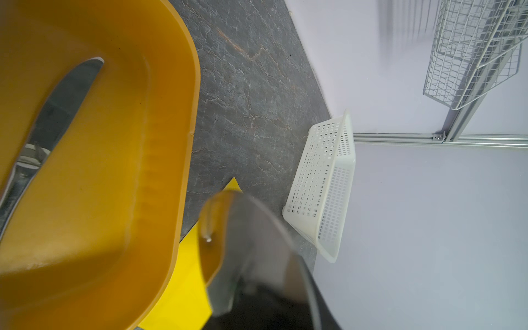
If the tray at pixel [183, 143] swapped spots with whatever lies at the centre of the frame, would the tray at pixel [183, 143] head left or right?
right
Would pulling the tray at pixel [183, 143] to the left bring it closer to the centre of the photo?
no
